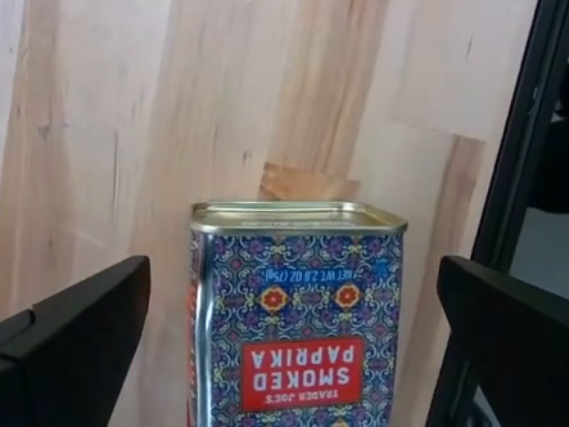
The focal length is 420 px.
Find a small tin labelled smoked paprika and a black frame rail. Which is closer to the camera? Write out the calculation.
Small tin labelled smoked paprika: pixel (296, 314), depth: about 12.1 cm
Black frame rail: pixel (520, 183), depth: about 17.9 cm
Compare the depths: 12.1 < 17.9
Closer: small tin labelled smoked paprika
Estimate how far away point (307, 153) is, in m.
0.161
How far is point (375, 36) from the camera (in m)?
0.159
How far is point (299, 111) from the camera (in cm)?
15.9
